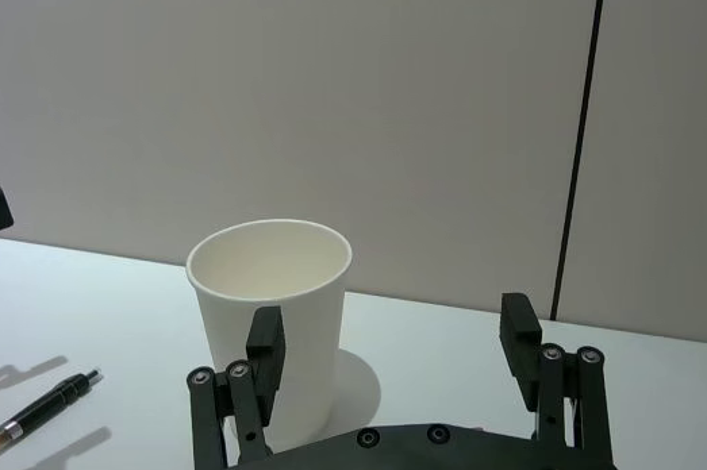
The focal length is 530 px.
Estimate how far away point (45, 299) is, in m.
0.45
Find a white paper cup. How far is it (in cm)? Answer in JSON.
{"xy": [288, 262], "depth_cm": 34.4}
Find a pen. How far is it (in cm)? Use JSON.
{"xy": [72, 388], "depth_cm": 34.6}
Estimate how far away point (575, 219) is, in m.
0.39
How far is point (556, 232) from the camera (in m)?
0.40
